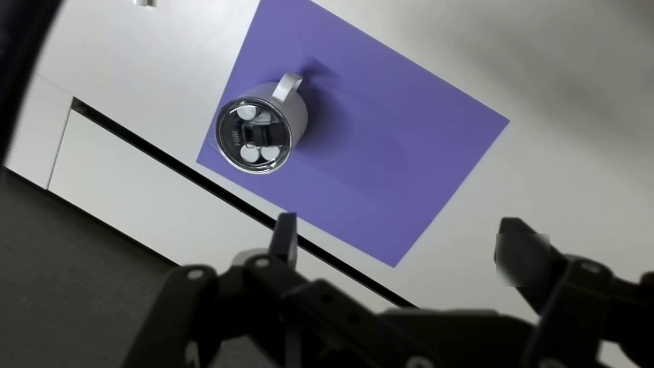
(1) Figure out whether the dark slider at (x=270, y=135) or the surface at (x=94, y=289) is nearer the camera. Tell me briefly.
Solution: That would be the dark slider at (x=270, y=135).
